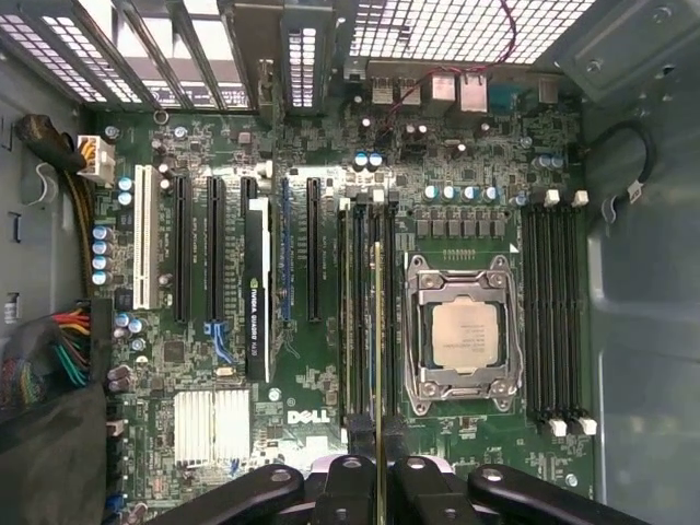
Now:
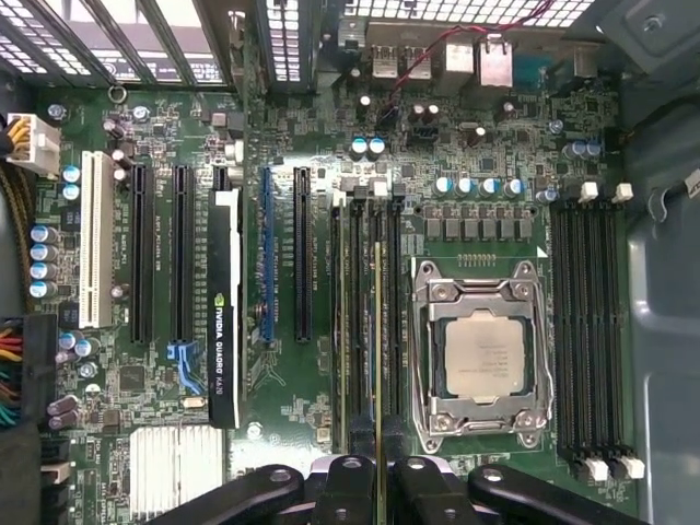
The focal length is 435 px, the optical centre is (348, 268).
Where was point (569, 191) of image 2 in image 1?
[535, 197]
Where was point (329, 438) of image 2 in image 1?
[336, 401]
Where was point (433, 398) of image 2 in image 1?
[422, 369]
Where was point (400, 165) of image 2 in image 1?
[395, 175]
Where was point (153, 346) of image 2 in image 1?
[191, 325]
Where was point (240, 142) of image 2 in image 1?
[269, 161]
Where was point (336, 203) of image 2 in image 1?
[342, 208]
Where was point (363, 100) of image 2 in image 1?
[364, 121]
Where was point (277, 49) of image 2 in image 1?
[295, 80]
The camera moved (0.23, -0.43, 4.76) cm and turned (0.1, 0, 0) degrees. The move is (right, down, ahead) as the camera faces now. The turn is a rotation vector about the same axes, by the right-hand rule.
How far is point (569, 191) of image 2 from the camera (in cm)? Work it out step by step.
Same point in image 1: (535, 197)
Lens distortion: small
With the camera's turn undone = (535, 197) rotated by (-0.1, 0, 0) degrees = (535, 198)
Disparity in x = 535 − 569 = -34 px
Pixels from centre = 535 − 348 = 187 px
Depth = (focal length × move right − pixels from centre × move ahead) / disparity = (435 × 0.23 − 187 × 4.76) / (-34) = (100.05 − 890.12) / (-34) = -790.07 / (-34) = 23.2 cm
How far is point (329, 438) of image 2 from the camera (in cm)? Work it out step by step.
Same point in image 1: (336, 401)
Lens distortion: small
With the camera's turn undone = (336, 401) rotated by (-0.1, 0, 0) degrees = (336, 402)
Disparity in y = 402 − 438 = -36 px
Pixels from centre = 402 − 268 = 134 px
Depth = (focal length × move down − pixels from centre × move ahead) / disparity = (435 × (-0.43) − 134 × 4.76) / (-36) = (-187.05 − 637.84) / (-36) = -824.89 / (-36) = 22.9 cm
